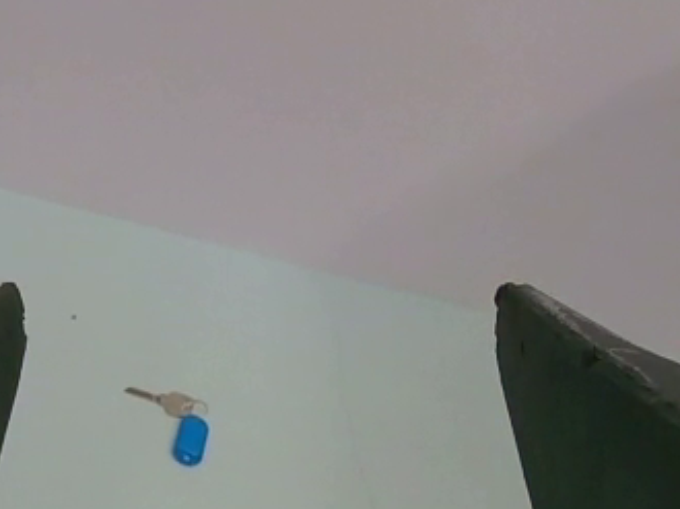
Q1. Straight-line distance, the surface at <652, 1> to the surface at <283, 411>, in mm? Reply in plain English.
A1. Straight-line distance, the surface at <652, 1> to the surface at <283, 411>: 470 millimetres.

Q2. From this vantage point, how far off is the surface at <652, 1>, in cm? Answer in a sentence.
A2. The surface at <652, 1> has a depth from the camera of 70.8 centimetres.

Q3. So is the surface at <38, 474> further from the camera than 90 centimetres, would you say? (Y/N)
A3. N

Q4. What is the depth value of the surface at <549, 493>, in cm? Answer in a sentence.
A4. The camera sees the surface at <549, 493> at a depth of 13.0 centimetres.

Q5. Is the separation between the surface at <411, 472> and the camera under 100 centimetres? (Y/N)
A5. Y

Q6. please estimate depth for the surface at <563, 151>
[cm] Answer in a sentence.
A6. The surface at <563, 151> lies at roughly 78.1 centimetres from the camera.

